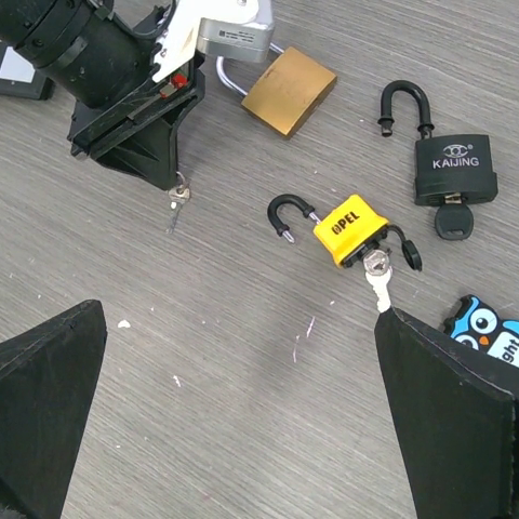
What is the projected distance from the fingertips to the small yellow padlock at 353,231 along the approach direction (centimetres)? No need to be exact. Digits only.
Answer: 15
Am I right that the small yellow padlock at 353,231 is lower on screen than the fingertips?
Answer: no
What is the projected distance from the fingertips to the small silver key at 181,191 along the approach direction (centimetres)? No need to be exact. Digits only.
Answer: 22
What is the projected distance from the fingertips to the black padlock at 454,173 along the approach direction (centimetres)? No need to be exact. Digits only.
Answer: 19
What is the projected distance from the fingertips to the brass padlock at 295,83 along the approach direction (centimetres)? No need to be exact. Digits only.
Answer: 28
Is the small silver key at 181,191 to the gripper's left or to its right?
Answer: left
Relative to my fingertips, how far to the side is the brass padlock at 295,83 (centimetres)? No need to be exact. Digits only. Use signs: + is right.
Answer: 4
